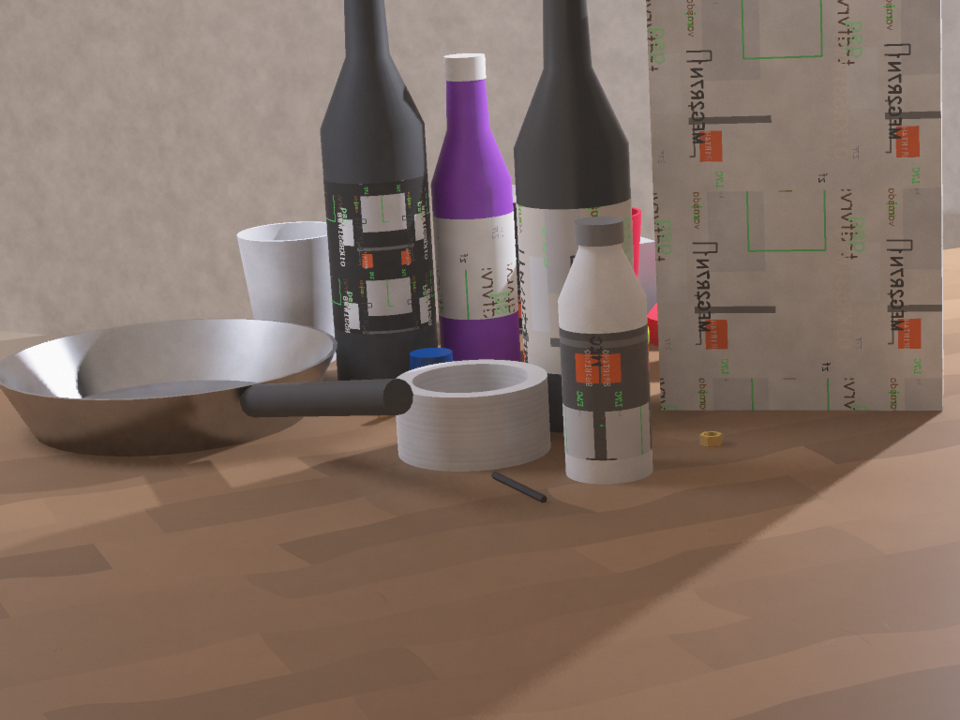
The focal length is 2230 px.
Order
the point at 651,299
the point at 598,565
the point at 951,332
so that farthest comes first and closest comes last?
1. the point at 651,299
2. the point at 951,332
3. the point at 598,565

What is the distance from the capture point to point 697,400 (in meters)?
1.51

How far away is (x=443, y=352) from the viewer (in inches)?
62.76

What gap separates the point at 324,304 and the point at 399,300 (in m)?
0.10

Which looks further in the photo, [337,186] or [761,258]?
[337,186]

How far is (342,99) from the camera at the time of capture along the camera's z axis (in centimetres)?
158.9

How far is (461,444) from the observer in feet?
4.58

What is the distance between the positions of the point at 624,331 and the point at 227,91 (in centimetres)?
439.0

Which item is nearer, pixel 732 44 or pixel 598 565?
pixel 598 565

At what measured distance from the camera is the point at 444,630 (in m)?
1.12

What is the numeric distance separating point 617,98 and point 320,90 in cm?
80.9

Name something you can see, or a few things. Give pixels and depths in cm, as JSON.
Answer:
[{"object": "bottle", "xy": [473, 225], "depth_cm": 162.4}, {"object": "cup", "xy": [289, 273], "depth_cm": 166.6}]

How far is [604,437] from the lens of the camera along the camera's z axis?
4.424ft

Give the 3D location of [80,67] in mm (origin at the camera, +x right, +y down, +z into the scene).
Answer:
(-1046, -766, 5823)

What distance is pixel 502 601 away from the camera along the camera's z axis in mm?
1161

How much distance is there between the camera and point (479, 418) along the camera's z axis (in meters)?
1.39

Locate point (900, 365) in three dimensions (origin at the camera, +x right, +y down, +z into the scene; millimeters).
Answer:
(278, 3, 1473)
